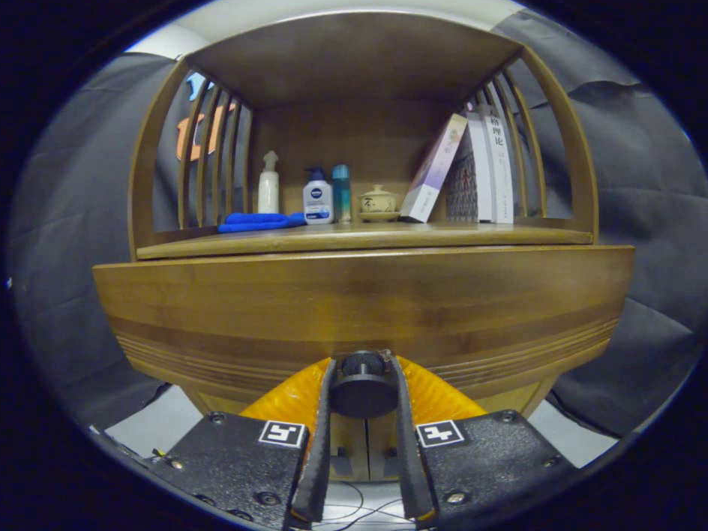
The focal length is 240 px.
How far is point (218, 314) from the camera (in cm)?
14.3
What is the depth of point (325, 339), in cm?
14.4
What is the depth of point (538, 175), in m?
0.263
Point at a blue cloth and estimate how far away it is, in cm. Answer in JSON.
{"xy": [242, 222], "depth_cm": 37.7}
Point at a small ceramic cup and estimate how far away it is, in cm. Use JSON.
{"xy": [379, 202], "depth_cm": 44.0}
